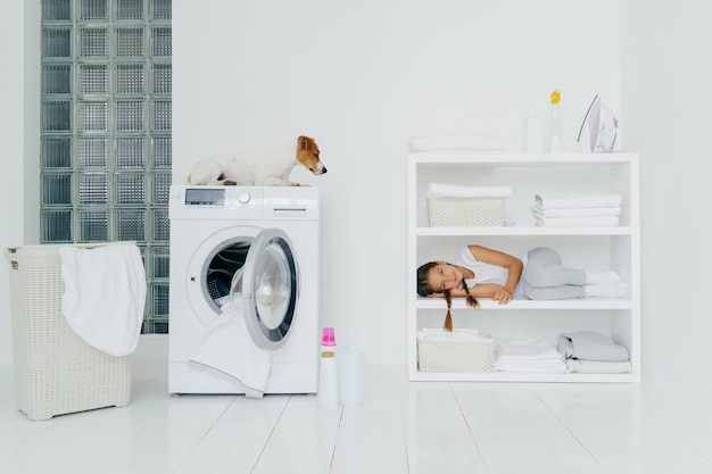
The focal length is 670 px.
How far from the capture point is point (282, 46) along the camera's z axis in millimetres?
3219

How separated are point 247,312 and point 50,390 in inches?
28.8

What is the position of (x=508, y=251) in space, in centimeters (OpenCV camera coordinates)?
(72, 7, 315)

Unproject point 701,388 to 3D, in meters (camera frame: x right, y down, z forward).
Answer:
(1.20, 0.53, 2.34)

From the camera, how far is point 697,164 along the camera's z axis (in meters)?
2.37

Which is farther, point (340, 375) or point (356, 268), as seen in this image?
point (356, 268)

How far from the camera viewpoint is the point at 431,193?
2791 millimetres

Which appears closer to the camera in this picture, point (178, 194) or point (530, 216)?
point (178, 194)

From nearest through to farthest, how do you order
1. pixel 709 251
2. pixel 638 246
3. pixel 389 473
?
pixel 389 473 → pixel 709 251 → pixel 638 246

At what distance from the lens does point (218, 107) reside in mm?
3221

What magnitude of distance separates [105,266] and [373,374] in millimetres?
1240

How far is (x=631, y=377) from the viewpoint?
8.91 feet

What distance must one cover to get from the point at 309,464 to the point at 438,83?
6.67ft

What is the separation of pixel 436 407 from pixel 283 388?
22.7 inches

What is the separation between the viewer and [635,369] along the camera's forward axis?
2723 millimetres

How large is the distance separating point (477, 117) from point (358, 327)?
3.75 ft

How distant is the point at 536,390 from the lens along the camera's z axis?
2592 millimetres

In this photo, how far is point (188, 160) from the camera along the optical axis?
3205 millimetres

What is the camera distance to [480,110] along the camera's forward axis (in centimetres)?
317

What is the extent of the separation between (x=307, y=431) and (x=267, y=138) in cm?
160

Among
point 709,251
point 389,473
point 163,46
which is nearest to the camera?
point 389,473

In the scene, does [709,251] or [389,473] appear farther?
[709,251]

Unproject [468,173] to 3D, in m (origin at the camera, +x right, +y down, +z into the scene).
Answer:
(0.53, -0.30, 3.14)
